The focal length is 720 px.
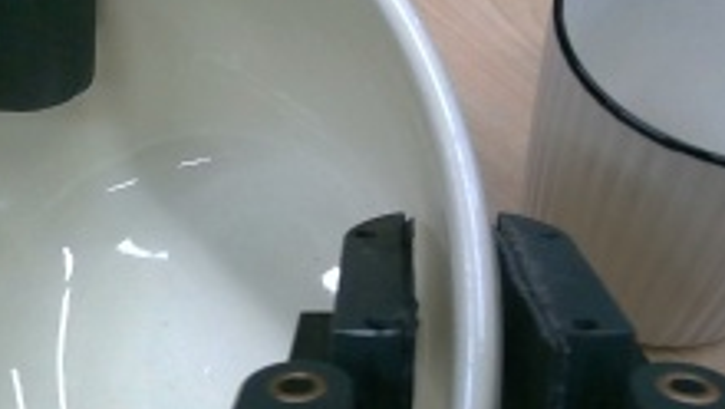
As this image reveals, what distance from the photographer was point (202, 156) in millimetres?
177

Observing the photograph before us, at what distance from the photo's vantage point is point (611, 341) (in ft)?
0.230

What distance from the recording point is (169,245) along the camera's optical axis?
0.184m

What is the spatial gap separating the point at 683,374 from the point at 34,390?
162mm

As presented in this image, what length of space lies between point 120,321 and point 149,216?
1.10 inches

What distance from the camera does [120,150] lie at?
18.1 cm

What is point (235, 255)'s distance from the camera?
0.178 meters

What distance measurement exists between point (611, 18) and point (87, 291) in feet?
0.521

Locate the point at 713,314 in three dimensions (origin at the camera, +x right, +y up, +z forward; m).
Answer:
(0.097, -0.031, 0.193)

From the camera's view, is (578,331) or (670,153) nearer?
(578,331)

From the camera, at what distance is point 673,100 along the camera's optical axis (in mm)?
225

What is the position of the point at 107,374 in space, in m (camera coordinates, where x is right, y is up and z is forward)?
(-0.065, -0.043, 0.182)

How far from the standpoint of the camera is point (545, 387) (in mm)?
72

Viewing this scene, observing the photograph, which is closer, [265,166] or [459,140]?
[459,140]

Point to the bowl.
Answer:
[189, 163]

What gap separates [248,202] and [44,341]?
0.208 feet

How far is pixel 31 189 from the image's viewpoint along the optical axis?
181mm

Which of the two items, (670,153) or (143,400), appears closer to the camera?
(670,153)
